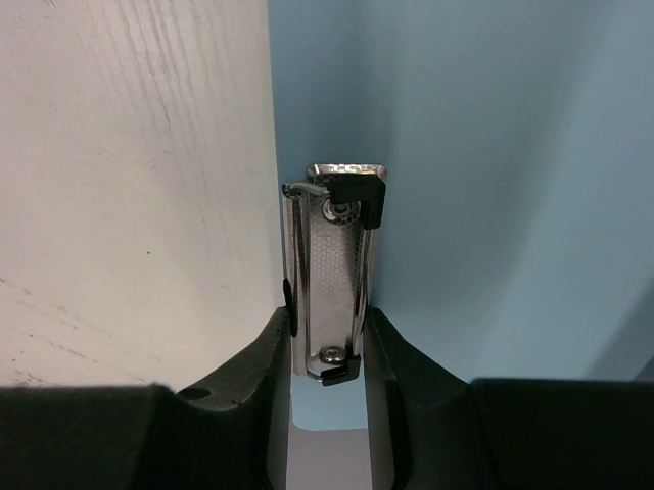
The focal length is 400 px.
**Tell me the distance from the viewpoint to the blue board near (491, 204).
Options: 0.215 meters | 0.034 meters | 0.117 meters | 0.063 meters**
0.117 meters

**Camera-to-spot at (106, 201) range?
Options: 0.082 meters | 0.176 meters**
0.176 meters

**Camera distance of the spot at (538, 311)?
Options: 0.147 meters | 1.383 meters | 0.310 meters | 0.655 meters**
0.147 meters

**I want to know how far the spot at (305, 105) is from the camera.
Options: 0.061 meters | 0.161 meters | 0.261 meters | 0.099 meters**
0.099 meters

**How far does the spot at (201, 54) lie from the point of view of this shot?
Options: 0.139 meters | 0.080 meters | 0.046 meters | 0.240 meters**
0.139 meters

